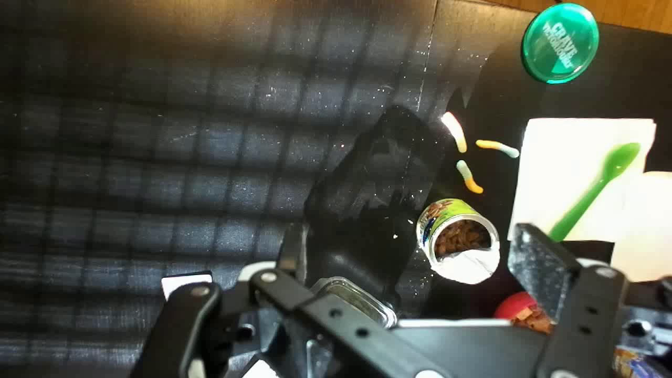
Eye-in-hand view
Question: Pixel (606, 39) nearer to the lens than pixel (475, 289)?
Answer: yes

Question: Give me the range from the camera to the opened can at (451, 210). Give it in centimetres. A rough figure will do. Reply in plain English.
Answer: Maybe 46 centimetres.

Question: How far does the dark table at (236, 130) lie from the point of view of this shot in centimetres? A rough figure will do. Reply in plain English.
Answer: Approximately 47 centimetres.

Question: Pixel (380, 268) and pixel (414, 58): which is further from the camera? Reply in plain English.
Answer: It would be pixel (380, 268).

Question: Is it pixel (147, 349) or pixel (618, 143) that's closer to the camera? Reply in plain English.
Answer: Pixel (147, 349) is closest.

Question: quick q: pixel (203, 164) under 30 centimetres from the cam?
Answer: no

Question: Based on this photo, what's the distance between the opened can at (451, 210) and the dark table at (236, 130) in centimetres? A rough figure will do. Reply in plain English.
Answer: It's about 27 centimetres.

